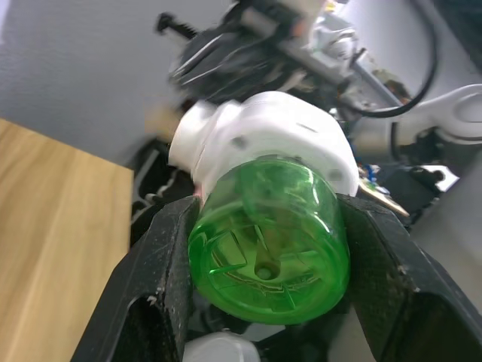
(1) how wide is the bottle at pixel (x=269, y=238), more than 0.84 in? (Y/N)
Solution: Y.
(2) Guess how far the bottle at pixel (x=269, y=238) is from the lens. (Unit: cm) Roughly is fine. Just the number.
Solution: 8
